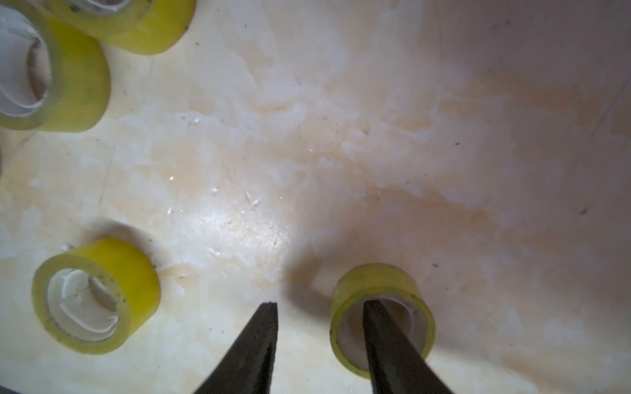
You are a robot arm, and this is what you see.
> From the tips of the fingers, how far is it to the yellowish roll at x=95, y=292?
0.118m
